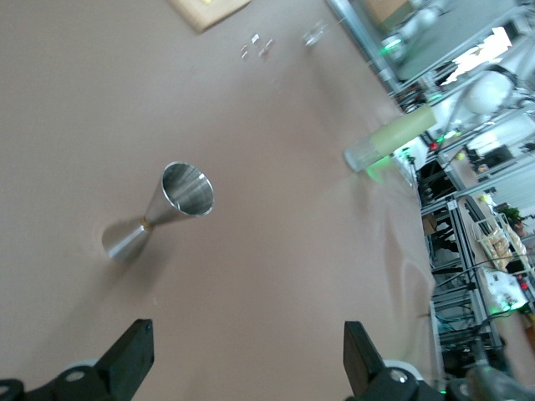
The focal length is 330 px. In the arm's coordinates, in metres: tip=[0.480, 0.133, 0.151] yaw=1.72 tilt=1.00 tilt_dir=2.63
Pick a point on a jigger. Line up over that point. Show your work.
Jigger: pixel (182, 195)
Going straight down, the gripper lands at: (115, 372)
Offset right in the image ≈ -0.005 m (as if seen from straight overhead; perspective puts the point's pixel right of the landing spot)
Offset up in the image ≈ 0.135 m
Image right, in the arm's axes = (cos(yaw), sin(yaw)) = (cos(1.72), sin(1.72)) = (-0.149, 0.989)
Image up, in the arm's axes = (-sin(yaw), cos(yaw)) = (-0.989, -0.149)
Move = offset right × image right + offset up × image up = -0.005 × (-0.149, 0.989) + 0.135 × (-0.989, -0.149) = (-0.133, -0.025) m
Target = tip + move = (0.480, 0.133) + (-0.133, -0.025) = (0.347, 0.108) m
Distance to move = √((-0.133)² + (-0.025)²) = 0.135 m
Lined up before moving (within 0.02 m)? 0.135 ≥ 0.02, so no
